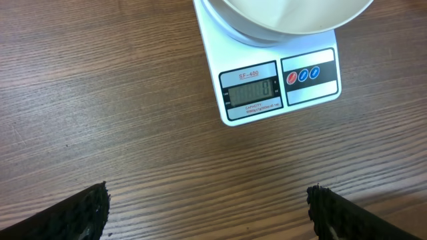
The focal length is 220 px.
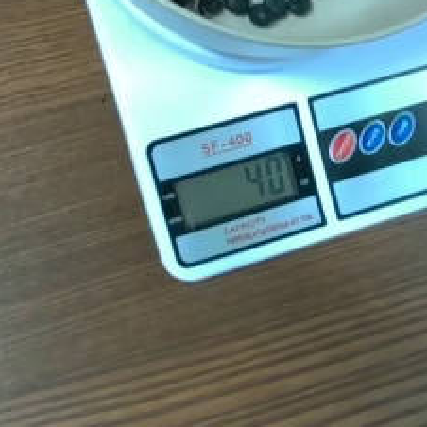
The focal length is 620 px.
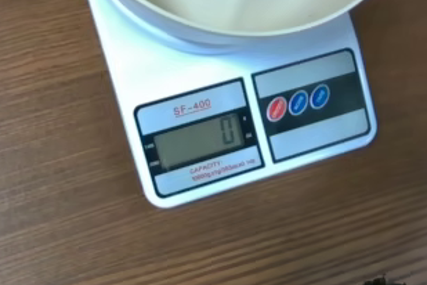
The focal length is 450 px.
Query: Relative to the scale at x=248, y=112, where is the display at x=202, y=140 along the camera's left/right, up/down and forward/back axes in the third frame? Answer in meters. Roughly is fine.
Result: left by 0.03 meters, down by 0.02 meters and back by 0.00 meters
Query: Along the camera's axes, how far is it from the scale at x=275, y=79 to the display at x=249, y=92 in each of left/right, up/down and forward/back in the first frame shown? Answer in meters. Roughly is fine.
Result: left by 0.03 meters, down by 0.02 meters and back by 0.00 meters
